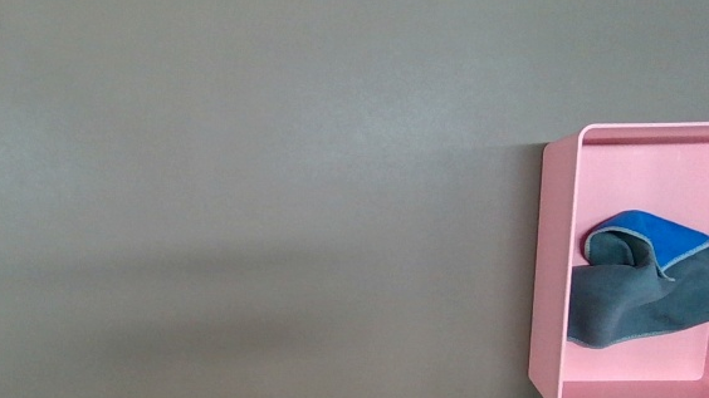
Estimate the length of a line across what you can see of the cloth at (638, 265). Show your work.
Physical size ≈ 15.8 cm
Edge pixels: (638, 211), (638, 337)
Size in the image = 337 - 211 = 126 px
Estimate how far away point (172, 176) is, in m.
0.60
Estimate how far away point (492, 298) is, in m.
0.61
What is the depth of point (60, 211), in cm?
61.0
